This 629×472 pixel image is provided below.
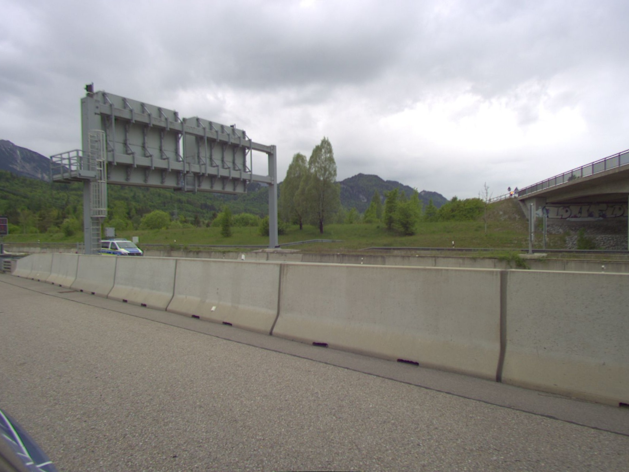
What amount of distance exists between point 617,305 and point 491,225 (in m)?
59.1

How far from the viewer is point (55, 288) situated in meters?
14.1

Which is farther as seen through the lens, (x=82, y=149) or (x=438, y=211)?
(x=438, y=211)

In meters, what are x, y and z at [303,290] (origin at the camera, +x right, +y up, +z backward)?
(-0.17, -0.81, -6.10)

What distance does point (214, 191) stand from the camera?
29.0 metres

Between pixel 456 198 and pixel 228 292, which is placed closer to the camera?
pixel 228 292

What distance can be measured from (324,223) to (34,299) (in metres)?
50.6

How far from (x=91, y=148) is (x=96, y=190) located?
2.34 meters

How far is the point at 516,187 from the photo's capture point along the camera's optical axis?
74.4 meters

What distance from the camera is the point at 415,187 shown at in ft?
232

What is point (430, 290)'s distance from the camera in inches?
185

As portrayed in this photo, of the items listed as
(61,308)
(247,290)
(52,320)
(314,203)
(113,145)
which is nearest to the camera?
(247,290)

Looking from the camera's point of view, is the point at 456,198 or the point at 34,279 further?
the point at 456,198

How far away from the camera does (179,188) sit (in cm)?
2683

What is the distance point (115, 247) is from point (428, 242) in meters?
34.7

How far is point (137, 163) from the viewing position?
2317 cm

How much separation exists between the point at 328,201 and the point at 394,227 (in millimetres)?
12119

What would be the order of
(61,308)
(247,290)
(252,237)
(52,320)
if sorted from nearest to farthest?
1. (247,290)
2. (52,320)
3. (61,308)
4. (252,237)

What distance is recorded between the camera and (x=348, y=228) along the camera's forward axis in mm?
67553

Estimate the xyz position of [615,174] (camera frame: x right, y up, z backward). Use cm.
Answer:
(2757, 551, -3530)

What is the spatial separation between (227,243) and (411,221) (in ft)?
98.7

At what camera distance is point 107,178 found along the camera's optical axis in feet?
73.1

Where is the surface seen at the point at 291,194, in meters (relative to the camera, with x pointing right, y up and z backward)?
(-3.93, 6.90, -66.61)
